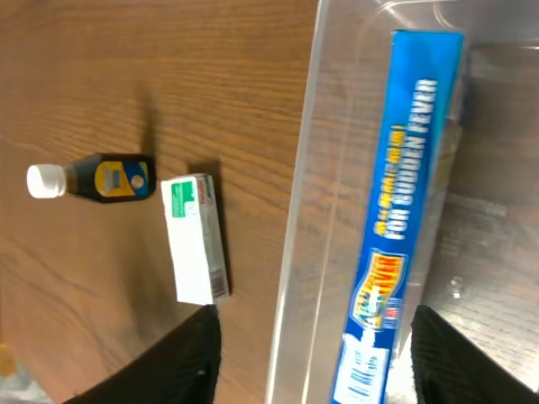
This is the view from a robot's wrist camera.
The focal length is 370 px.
Q: If a printed copy of the photo were rotated by 180 degrees twice, where would the container at pixel 537,278 be, left or right?
A: right
Q: With x increasing rightward, is the step dx from the image centre to the container at pixel 537,278 positive?
A: yes
